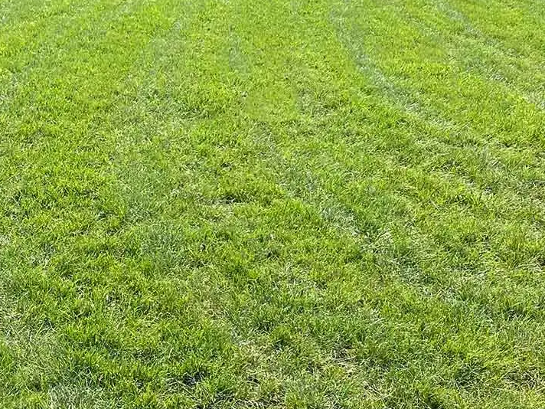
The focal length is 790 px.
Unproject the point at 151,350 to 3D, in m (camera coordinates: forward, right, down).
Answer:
(3.26, -0.50, 0.60)

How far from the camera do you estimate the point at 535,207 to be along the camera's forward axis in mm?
4940

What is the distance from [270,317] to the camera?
141 inches

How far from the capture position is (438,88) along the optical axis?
6.67 metres

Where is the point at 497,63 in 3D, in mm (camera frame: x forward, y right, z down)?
(7487, 1899, -1240)

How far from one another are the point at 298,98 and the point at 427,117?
3.02 feet

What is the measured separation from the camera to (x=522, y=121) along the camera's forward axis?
619 cm

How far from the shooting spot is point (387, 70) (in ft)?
23.0

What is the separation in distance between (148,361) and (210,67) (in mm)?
3884

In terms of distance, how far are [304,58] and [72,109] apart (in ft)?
7.90

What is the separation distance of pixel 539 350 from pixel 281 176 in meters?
1.80

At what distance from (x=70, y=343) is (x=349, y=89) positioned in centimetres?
385

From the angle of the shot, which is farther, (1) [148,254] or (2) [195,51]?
(2) [195,51]

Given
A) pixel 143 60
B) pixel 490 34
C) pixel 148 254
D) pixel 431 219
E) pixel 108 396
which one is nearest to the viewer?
pixel 108 396

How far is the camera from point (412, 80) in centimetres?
680

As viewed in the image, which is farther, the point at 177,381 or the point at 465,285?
the point at 465,285

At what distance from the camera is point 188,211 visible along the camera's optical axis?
14.4 ft

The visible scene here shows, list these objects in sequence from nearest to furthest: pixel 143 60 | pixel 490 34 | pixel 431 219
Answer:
pixel 431 219
pixel 143 60
pixel 490 34

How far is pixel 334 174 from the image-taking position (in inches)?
198

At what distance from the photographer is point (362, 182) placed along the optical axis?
4961 mm

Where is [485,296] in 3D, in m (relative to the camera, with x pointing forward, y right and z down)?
(3.99, 0.95, 0.42)

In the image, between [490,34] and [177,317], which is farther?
[490,34]

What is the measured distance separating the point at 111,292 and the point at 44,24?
4.60 m
